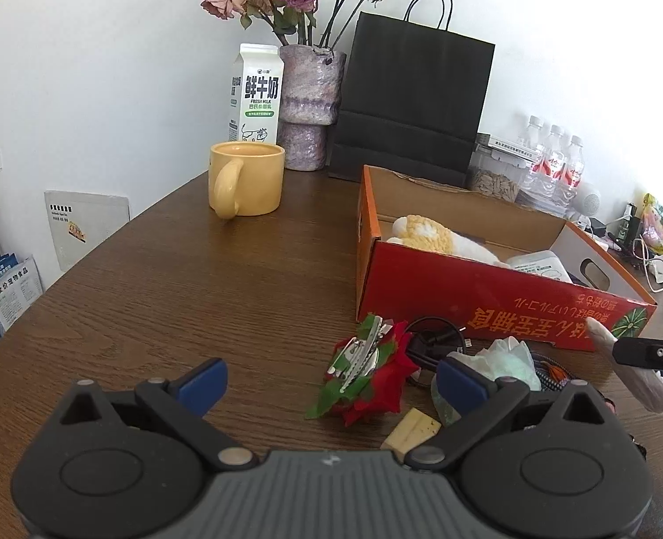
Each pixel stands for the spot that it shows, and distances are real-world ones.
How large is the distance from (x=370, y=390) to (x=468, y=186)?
55.6cm

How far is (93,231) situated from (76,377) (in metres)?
0.927

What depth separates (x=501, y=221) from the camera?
42.4 cm

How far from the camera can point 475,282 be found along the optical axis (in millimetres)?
216

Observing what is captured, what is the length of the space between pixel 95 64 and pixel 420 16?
828 millimetres

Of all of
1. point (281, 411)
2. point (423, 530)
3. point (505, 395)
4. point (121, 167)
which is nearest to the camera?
point (423, 530)

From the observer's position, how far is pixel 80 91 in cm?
62.6

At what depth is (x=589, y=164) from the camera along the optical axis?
60.5cm

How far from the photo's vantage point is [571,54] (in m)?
0.483

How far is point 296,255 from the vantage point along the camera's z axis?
1.075ft

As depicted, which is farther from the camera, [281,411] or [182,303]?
[182,303]

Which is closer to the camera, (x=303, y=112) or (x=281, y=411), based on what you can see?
(x=281, y=411)

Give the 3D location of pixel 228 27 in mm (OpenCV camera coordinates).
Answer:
(-226, -534, 556)

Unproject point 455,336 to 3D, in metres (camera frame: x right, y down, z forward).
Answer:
(0.091, 0.049, 0.226)

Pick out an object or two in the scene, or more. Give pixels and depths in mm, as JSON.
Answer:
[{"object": "worktop", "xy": [202, 293], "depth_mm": 253}, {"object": "hair clip", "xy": [361, 359], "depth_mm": 165}]

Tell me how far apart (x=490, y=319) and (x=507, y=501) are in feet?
0.707

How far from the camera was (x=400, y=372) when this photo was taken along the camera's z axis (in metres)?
0.158

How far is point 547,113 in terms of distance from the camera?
57.0cm
